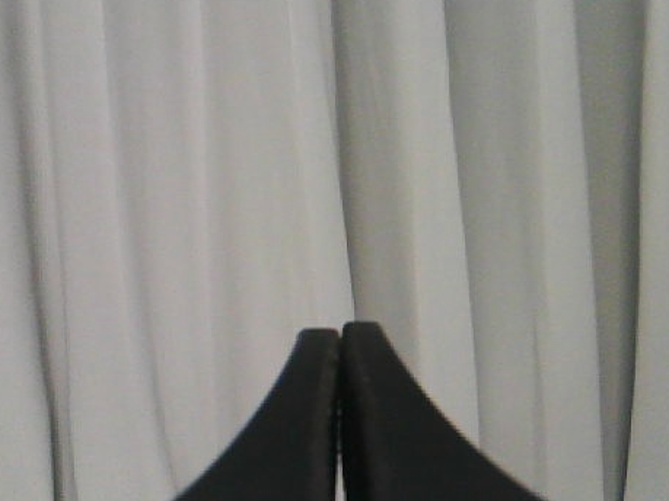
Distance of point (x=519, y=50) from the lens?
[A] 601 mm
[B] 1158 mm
A
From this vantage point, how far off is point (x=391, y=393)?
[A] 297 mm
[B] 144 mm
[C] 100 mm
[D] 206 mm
C
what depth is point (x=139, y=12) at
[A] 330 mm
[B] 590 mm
B
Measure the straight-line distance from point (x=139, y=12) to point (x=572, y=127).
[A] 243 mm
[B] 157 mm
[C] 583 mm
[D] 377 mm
D
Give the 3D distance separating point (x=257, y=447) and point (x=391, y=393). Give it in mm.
22 mm.
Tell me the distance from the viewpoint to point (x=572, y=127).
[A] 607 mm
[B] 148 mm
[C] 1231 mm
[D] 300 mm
A
